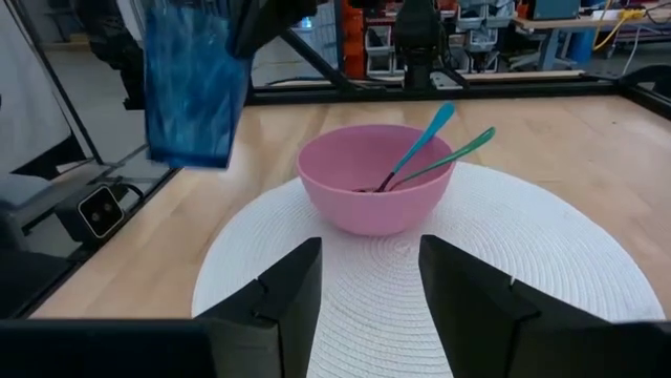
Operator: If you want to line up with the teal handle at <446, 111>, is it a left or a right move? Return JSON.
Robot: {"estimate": "right"}
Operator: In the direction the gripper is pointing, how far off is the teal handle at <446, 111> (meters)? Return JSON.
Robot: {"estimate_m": 0.261}
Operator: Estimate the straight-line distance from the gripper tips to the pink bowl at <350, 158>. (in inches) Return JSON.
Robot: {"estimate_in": 11.0}
